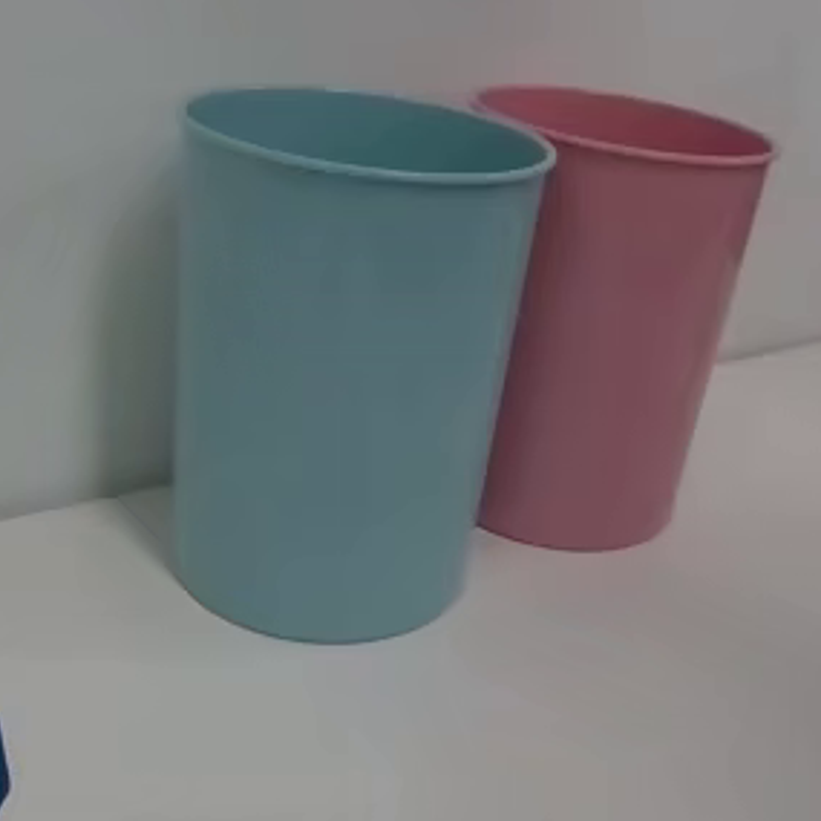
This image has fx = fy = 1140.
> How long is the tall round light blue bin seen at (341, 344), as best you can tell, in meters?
0.266 m
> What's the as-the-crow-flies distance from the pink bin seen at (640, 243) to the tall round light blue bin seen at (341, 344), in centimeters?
17.3 cm
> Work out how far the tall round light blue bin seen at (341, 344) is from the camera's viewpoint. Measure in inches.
17.6 in
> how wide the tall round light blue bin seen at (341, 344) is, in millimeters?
139 mm
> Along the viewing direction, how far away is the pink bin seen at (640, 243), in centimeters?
54.1 cm
